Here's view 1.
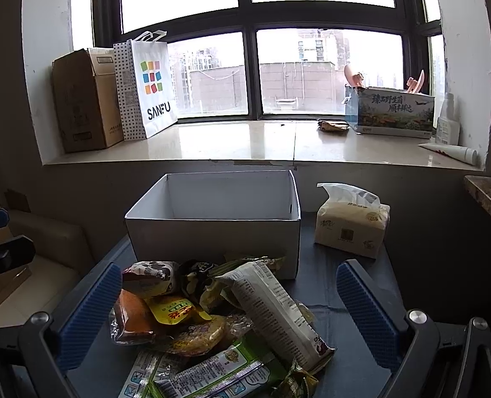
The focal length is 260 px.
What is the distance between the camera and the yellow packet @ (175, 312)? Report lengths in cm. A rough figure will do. The camera sees the yellow packet @ (175, 312) at a depth of 31 centimeters.
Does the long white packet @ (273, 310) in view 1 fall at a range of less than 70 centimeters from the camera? yep
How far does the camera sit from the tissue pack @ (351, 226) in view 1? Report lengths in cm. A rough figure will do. The scene depth at the tissue pack @ (351, 226) in view 1 is 44 centimeters.
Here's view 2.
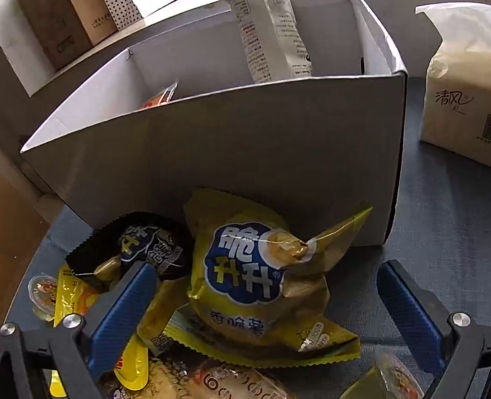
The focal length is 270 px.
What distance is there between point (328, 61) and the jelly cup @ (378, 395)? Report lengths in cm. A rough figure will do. Going straight from point (328, 61) to the jelly cup @ (378, 395) covers 29 centimeters.
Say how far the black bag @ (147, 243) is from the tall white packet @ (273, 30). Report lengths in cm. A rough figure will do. The distance from the black bag @ (147, 243) to the tall white packet @ (273, 30) is 19 centimeters.
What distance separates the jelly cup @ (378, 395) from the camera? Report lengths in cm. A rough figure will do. The jelly cup @ (378, 395) is at a depth of 9 centimeters.
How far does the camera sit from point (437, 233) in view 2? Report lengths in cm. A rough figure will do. The distance between the lens and point (437, 233) in view 2 is 15 centimeters.
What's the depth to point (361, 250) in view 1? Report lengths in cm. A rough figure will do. The distance from the camera to point (361, 250) in view 1 is 45 centimeters.
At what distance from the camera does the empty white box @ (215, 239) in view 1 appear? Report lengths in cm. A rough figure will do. The scene depth at the empty white box @ (215, 239) in view 1 is 40 centimeters.
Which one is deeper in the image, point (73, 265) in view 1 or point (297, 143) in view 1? Of the two, point (297, 143) in view 1 and point (73, 265) in view 1, the farther is point (73, 265) in view 1.
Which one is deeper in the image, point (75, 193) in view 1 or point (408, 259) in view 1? In terms of distance to the camera, between point (408, 259) in view 1 and point (75, 193) in view 1 the larger belongs to point (75, 193) in view 1.
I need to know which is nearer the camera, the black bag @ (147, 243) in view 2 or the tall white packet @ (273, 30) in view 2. Looking at the black bag @ (147, 243) in view 2 and the tall white packet @ (273, 30) in view 2, what sits nearer the lens is the black bag.
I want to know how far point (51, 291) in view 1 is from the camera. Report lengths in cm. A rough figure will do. From the lens, point (51, 291) in view 1 is about 67 centimeters away.
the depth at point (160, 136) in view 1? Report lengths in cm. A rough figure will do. The scene depth at point (160, 136) in view 1 is 93 centimeters.
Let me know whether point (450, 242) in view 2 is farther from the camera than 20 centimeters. nope
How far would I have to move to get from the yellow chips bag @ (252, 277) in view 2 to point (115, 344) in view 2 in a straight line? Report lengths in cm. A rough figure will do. The real-world distance between the yellow chips bag @ (252, 277) in view 2 and point (115, 344) in view 2 is approximately 6 centimeters.
